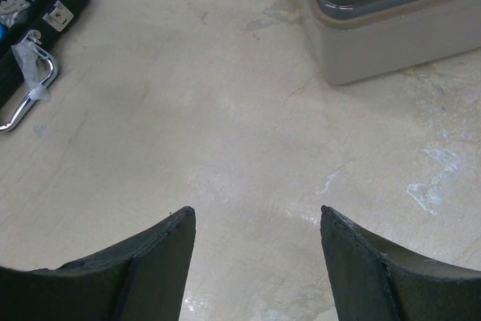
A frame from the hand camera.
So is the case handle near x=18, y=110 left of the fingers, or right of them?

left

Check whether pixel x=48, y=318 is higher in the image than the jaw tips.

no

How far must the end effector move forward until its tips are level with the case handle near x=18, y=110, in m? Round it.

0.19

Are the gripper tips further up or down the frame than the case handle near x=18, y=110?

down

